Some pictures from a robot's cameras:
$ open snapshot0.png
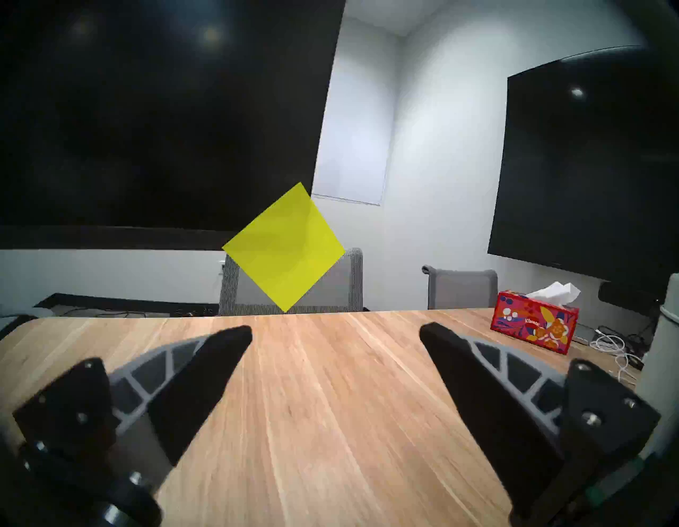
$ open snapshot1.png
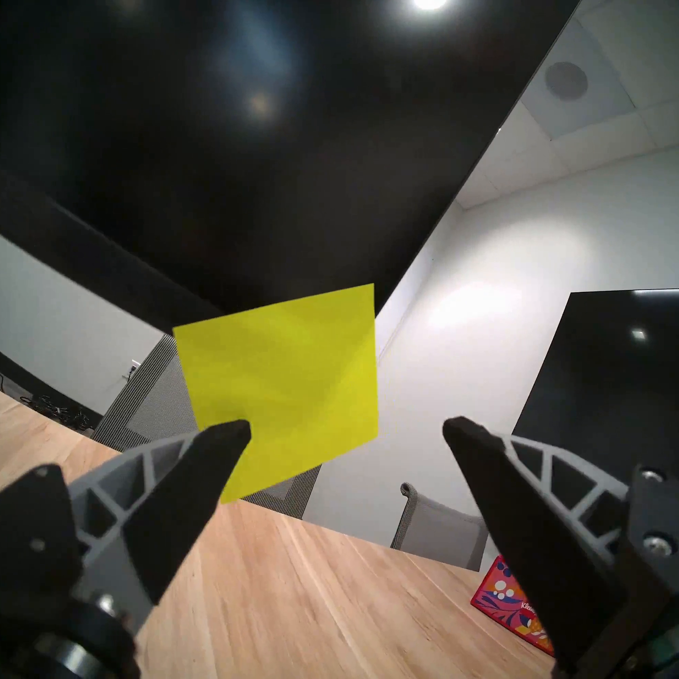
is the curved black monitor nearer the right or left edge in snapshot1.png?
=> left
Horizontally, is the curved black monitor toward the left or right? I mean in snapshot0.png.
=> right
